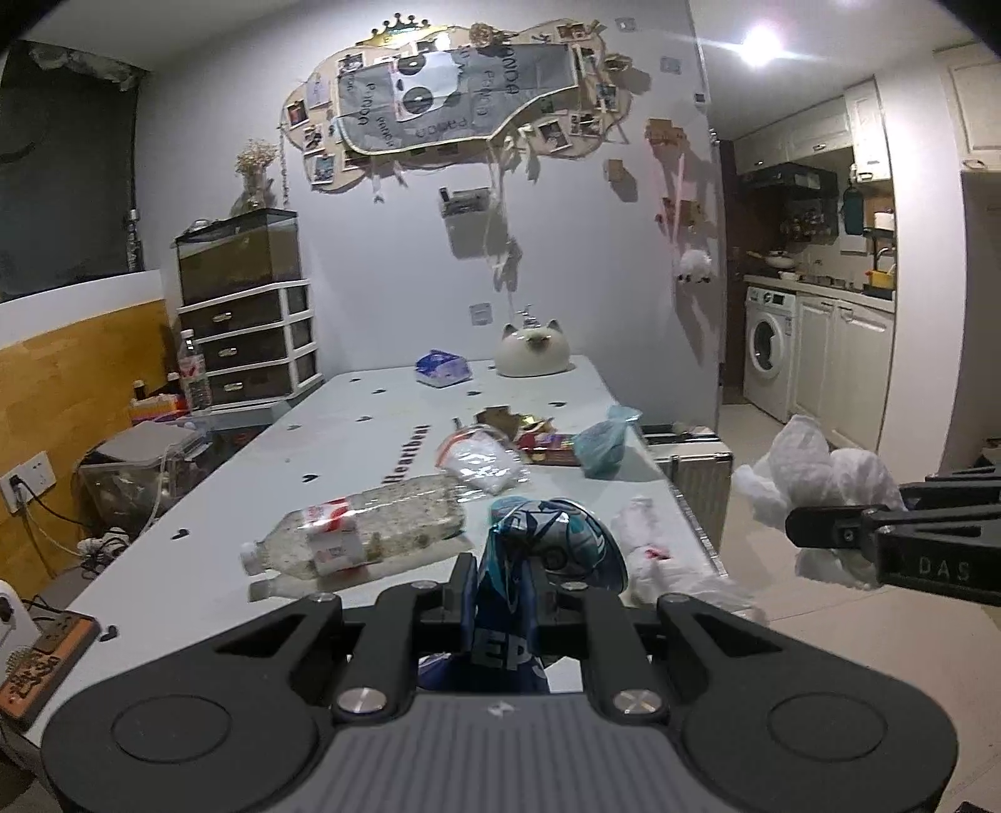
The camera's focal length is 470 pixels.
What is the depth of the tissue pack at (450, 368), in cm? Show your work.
Real size ≈ 13.1 cm
Edges: (415, 368), (470, 368)
Apparent size = 470 − 415 = 55 px
Distance from the camera = focal length × real size ÷ apparent size = 470 × 13.1 ÷ 55 = 111.9 cm
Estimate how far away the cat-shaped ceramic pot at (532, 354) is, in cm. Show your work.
Real size ≈ 17.4 cm
Edges: (496, 352), (569, 345)
Apparent size = √((569 − 496)² + (352 − 345)²) = 73 px
Distance from the camera = focal length × real size ÷ apparent size = 470 × 17.4 ÷ 73 = 112.0 cm
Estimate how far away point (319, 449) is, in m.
0.760
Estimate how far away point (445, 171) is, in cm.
105.9
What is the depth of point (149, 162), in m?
0.990
